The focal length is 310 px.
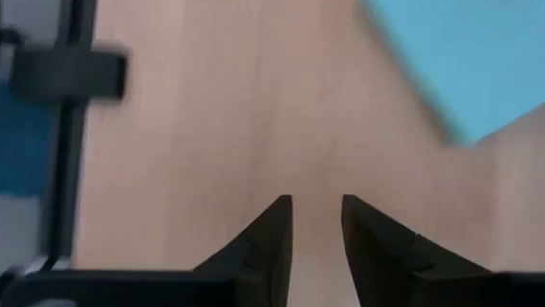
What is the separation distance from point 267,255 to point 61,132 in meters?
0.14

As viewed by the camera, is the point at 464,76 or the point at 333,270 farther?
the point at 333,270

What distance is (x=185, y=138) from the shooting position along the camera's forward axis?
14.2 centimetres

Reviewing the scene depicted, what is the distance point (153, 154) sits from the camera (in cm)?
14.4

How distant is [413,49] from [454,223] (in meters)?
0.07

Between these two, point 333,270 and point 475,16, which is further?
point 333,270

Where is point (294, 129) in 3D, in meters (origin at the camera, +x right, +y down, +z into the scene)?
(0.010, -0.010, 0.133)

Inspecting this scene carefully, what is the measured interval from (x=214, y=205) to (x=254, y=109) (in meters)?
0.05

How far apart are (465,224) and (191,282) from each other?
12.2 cm

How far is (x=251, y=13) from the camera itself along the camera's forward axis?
13.8cm

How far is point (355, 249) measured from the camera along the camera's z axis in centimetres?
8.9

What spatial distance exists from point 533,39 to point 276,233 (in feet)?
0.37

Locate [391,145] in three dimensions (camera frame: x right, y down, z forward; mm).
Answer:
(50, -3, 126)

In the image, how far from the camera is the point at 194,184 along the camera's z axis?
5.53 inches

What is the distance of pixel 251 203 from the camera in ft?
0.45

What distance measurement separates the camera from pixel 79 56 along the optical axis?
0.475 feet

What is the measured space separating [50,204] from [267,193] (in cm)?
10.7

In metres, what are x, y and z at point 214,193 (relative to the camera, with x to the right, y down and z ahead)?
(-0.026, 0.018, 0.139)

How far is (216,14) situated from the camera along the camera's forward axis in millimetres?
141

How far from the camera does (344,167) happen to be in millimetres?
129

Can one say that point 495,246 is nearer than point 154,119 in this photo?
Yes
